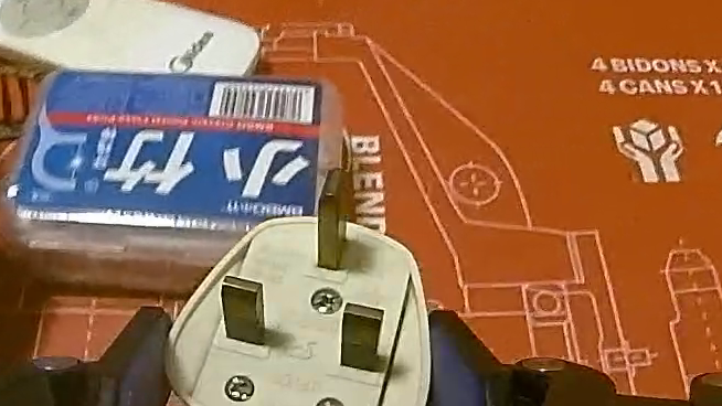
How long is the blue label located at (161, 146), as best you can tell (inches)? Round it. Probably 3 in.
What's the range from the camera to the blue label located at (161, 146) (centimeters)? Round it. About 20 cm from the camera.
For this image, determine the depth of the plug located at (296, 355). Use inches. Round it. The depth is 5 in.
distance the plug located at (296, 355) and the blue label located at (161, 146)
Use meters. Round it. Estimated: 0.09 m.
